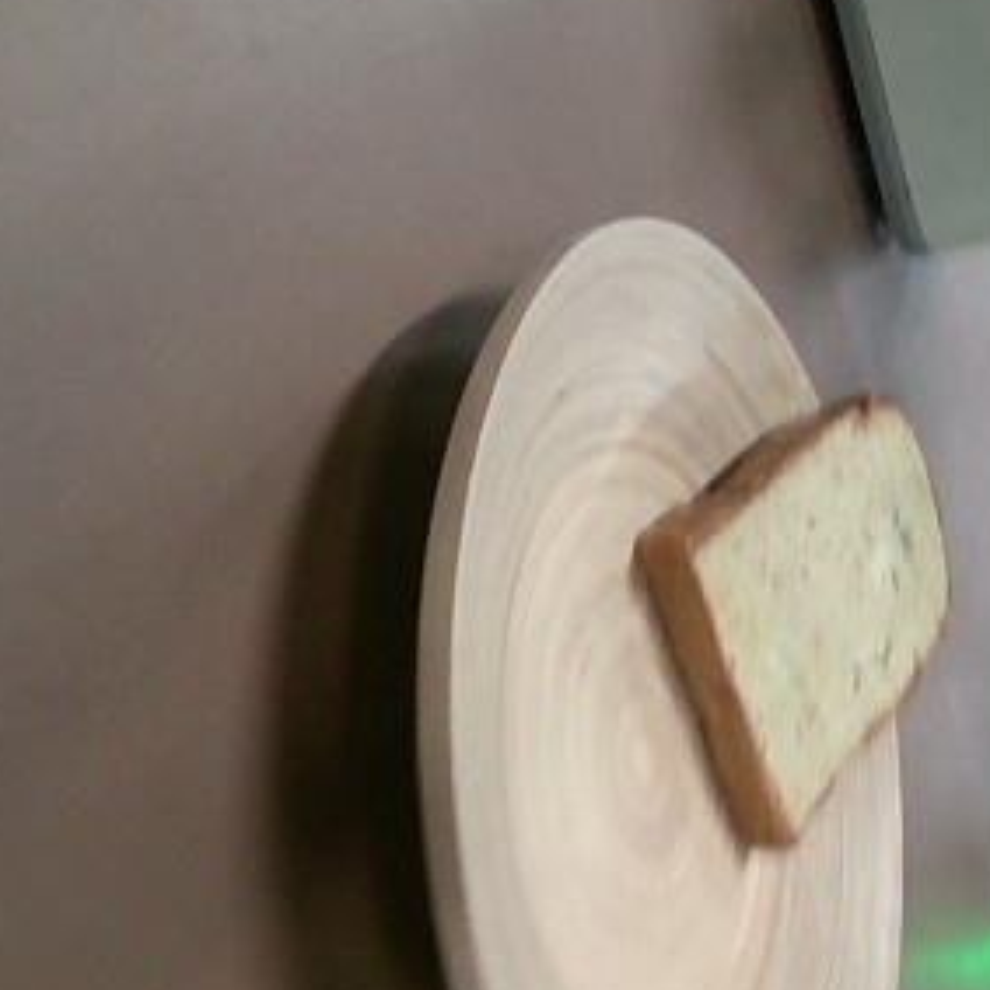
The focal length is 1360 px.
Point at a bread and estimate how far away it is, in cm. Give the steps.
Position in the image: (795, 575)
Edge pixels: (756, 444), (863, 740)
Span in the image = √((863 − 756)² + (740 − 444)²) = 315 px
True span ≈ 10.6 cm
Distance from the camera = focal length × true span / span in the image = 1360 × 10.6 / 315 = 45.8 cm
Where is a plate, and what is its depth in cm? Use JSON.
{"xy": [669, 988], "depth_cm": 39.0}
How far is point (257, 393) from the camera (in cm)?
29.0
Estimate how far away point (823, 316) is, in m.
0.669
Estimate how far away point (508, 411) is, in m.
0.299
